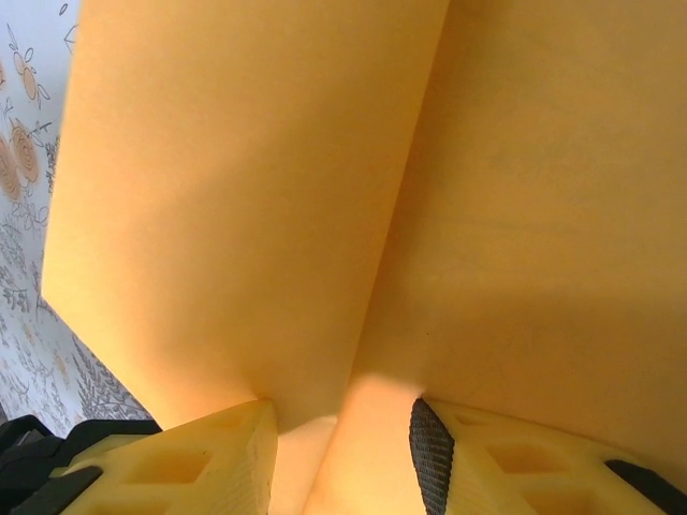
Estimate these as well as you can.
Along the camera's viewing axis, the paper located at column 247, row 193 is 8.0 centimeters out.
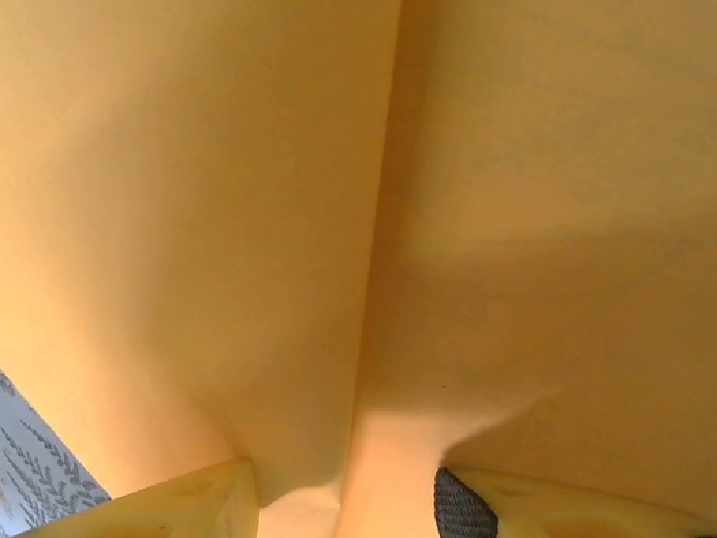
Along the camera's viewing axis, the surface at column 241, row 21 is 7.4 centimeters out.
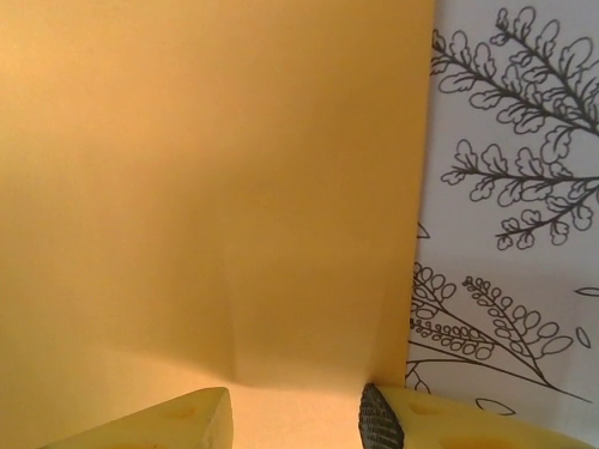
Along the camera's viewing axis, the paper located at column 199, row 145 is 8.4 centimeters out.
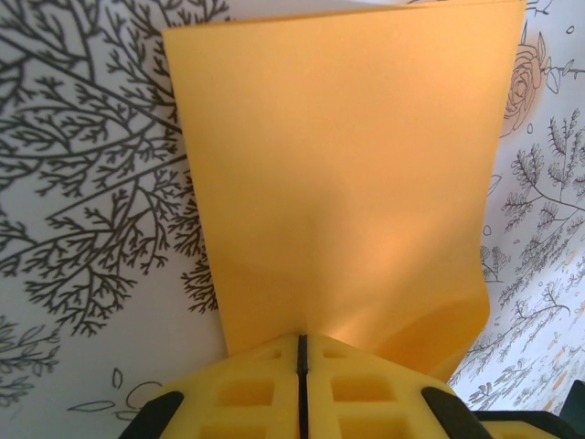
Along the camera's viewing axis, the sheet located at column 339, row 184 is 7.8 centimeters out.
